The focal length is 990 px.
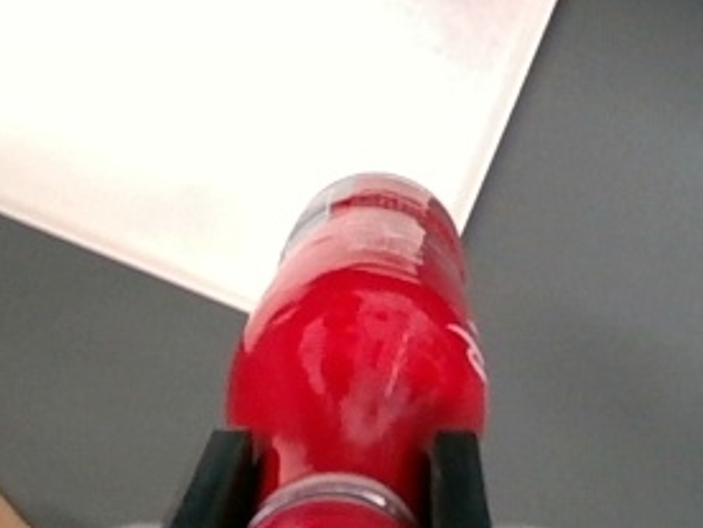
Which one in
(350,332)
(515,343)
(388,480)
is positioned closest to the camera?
(388,480)

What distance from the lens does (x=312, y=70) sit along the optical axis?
0.545 metres

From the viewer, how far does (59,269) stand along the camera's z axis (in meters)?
0.574

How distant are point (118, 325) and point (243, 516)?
0.451 meters

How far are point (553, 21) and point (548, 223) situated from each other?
0.114 metres

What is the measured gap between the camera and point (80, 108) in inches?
21.89

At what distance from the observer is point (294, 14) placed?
1.772 ft

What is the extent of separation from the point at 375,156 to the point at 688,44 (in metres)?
0.187

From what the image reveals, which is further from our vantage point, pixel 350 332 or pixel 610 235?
pixel 610 235

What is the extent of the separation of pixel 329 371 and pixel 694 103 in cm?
44.1

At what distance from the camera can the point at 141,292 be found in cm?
57.4

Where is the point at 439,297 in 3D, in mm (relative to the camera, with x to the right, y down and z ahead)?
(16, 6, 181)

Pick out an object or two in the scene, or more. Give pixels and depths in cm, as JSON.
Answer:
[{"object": "bottle", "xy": [352, 355], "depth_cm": 16.1}]

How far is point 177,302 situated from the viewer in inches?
22.61

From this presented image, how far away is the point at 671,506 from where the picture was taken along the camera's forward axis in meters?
0.582

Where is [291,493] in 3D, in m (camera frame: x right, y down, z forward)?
(-0.008, 0.029, 0.131)

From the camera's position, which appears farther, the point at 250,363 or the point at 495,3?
the point at 495,3

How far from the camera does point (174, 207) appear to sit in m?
0.564
